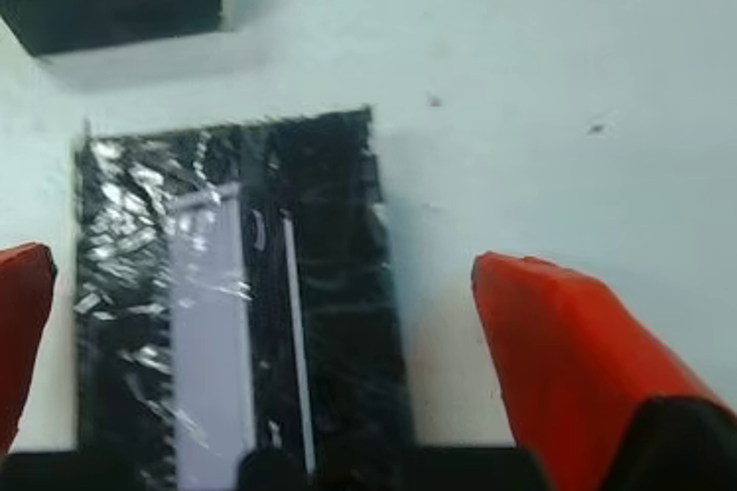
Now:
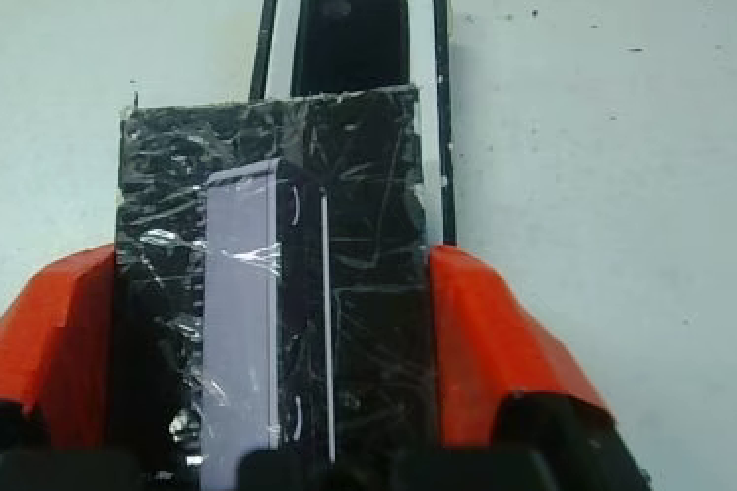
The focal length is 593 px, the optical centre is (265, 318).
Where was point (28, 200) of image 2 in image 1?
out of view
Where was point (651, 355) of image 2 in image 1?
out of view
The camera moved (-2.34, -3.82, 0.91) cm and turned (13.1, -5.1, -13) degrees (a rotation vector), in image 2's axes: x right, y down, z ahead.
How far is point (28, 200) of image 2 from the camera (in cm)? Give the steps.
In image 1: out of view, so can't triangulate
Depth by eye ≈ 16.9 cm
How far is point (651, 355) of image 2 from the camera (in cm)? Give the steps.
In image 1: out of view, so can't triangulate
Depth by eye ≈ 13.7 cm
